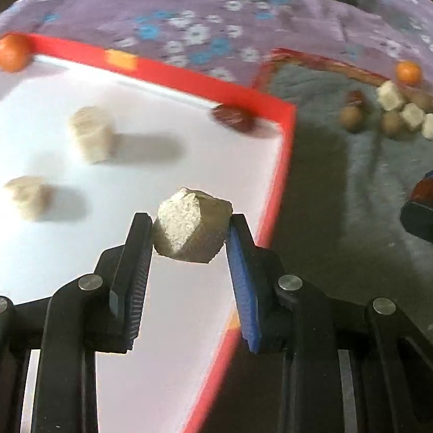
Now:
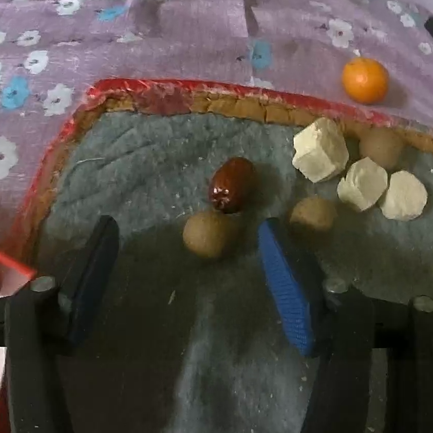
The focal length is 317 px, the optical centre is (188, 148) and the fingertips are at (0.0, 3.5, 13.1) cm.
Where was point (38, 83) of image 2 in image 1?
[236, 44]
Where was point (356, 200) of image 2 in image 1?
[410, 120]
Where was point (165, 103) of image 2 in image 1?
[315, 64]
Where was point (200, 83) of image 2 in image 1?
[329, 59]
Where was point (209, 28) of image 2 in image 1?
[323, 35]
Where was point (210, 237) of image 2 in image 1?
[353, 117]
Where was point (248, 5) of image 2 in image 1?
[342, 26]
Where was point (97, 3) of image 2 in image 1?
[251, 8]
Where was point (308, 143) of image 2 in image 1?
[386, 89]
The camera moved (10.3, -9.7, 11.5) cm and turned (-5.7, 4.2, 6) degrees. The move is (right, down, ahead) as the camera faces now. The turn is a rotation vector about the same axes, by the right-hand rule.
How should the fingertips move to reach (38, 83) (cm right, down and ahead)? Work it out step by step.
Same point in image 1: (236, 44)
Lens distortion: too large to triangulate
Depth ≈ 17.3 cm
Right of the camera ≈ -9.0 cm
Down from the camera ≈ -3.9 cm
From the fingertips = (right, down, depth) - fingertips = (-9.0, -3.9, 17.3) - (0.0, 3.5, 13.1) = (-9.0, -7.4, 4.2) cm
Is that point where the fingertips would close? no
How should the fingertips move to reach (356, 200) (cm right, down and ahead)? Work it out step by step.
Same point in image 1: (410, 120)
Lens distortion: too large to triangulate
Depth ≈ 13.7 cm
Right of the camera ≈ 8.2 cm
Down from the camera ≈ 2.5 cm
From the fingertips = (right, down, depth) - fingertips = (8.2, 2.5, 13.7) - (0.0, 3.5, 13.1) = (8.2, -1.0, 0.6) cm
Is that point where the fingertips would close? no
